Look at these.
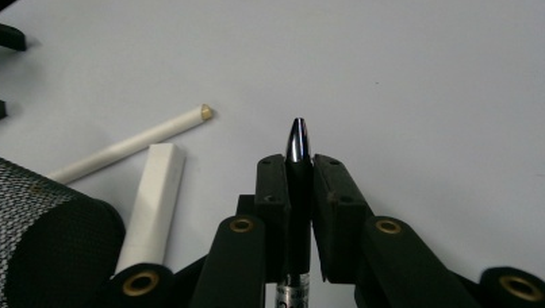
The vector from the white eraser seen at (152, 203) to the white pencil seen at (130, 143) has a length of 6 centimetres.
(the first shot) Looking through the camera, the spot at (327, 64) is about 23 centimetres away.
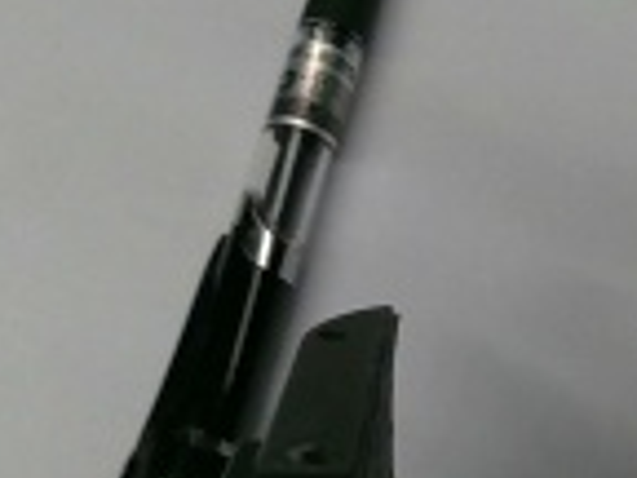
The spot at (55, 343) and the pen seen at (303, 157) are 5 centimetres apart.
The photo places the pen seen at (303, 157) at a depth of 15 centimetres.
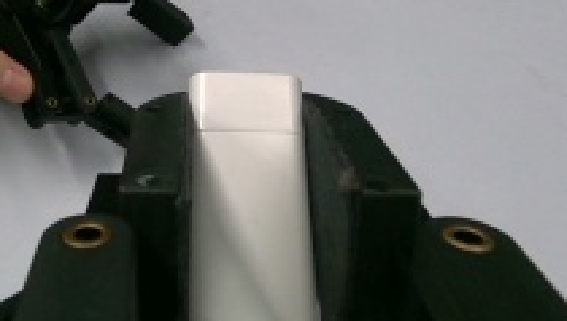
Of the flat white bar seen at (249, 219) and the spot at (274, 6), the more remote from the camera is the spot at (274, 6).
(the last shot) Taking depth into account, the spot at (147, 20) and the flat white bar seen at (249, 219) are 30 centimetres apart.
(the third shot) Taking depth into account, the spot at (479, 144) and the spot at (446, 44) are 8 centimetres apart.
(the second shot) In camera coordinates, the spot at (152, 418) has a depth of 14 centimetres.
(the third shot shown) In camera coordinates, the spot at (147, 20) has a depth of 37 centimetres.
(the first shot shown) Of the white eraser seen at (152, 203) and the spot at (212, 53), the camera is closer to the white eraser seen at (152, 203).
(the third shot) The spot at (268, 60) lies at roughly 37 centimetres from the camera.
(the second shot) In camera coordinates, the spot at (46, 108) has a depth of 18 centimetres.
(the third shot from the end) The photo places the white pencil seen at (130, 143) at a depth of 22 centimetres.
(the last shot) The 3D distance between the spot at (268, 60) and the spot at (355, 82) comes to 6 centimetres.
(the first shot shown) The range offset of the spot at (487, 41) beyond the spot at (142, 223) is 4 centimetres.
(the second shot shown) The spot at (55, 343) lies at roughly 16 centimetres from the camera.
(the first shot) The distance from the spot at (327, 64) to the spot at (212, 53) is 10 centimetres.
